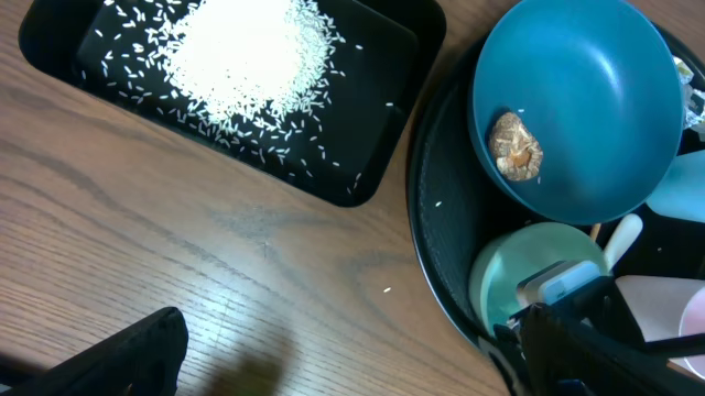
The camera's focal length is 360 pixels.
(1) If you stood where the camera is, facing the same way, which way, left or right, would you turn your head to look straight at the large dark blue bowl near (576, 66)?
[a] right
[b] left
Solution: [a] right
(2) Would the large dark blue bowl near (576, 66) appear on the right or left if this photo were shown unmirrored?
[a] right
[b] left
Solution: [a] right
